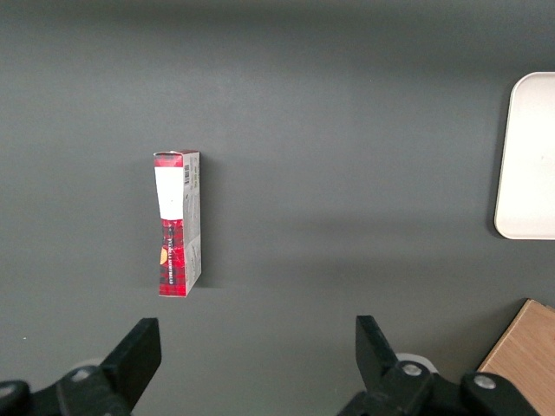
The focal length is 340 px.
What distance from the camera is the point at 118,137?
51.5 centimetres

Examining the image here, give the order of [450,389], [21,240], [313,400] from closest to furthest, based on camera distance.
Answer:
[450,389], [21,240], [313,400]

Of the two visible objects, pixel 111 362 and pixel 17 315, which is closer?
pixel 111 362

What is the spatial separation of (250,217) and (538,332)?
1.646ft

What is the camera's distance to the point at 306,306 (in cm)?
57.5

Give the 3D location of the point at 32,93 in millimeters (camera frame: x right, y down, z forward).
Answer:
(-371, -179, 502)

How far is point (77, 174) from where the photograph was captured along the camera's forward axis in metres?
0.524

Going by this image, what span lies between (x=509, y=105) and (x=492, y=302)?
0.327 meters

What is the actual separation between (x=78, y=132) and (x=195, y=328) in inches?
14.54

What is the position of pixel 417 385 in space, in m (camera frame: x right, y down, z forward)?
(0.037, 0.046, 0.090)

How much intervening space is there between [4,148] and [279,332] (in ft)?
1.672

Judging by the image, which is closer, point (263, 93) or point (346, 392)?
point (263, 93)

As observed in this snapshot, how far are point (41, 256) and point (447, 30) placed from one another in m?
0.726

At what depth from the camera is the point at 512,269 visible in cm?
56.9

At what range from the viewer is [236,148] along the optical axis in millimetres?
523

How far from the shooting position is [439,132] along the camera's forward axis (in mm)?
522

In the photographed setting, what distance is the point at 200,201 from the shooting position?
1.762 ft

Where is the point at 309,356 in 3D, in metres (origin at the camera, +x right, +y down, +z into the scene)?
(0.052, 0.255, 0.594)

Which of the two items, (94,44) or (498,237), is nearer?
(94,44)

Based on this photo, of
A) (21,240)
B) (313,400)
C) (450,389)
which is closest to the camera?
(450,389)

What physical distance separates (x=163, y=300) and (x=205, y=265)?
9.9 cm

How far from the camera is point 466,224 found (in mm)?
552

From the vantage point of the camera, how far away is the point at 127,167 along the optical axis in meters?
0.524
